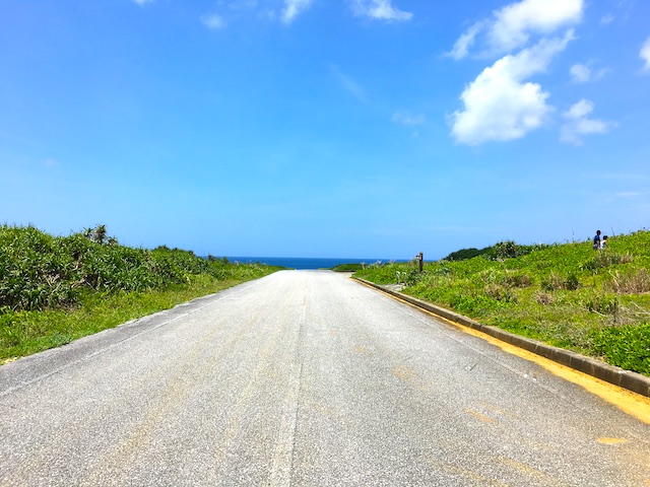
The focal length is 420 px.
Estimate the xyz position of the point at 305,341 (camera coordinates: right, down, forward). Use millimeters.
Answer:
(-384, 1902, 8227)

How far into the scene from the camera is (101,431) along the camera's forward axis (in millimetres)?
4082

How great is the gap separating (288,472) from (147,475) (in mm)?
1092

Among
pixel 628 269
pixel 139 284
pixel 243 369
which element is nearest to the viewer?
pixel 243 369

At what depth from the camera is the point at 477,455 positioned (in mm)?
3680

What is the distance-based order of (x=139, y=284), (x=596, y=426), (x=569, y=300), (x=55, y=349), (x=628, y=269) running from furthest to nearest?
(x=139, y=284) > (x=628, y=269) > (x=569, y=300) > (x=55, y=349) > (x=596, y=426)

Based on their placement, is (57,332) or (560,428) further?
(57,332)

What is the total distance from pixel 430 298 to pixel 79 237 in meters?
14.0

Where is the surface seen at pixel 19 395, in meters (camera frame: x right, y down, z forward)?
(-3.73, 1.85, 5.18)

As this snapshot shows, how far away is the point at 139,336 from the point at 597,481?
816 cm

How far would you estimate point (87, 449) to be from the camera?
370 cm

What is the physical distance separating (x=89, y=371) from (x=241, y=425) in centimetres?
324

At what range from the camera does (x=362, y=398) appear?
5059 mm

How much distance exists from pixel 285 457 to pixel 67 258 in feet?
46.8

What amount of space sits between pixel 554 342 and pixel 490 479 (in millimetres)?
5337

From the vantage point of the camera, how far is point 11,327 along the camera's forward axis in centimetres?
948

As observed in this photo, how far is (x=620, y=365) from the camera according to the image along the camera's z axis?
618 cm

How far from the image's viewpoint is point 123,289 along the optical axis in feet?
50.8

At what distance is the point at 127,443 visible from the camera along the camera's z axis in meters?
3.82

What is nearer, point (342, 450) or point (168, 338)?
point (342, 450)

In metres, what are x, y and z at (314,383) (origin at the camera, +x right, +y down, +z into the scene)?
(-0.14, 1.84, 5.60)

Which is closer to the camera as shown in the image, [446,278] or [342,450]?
[342,450]

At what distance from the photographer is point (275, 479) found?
10.6 feet
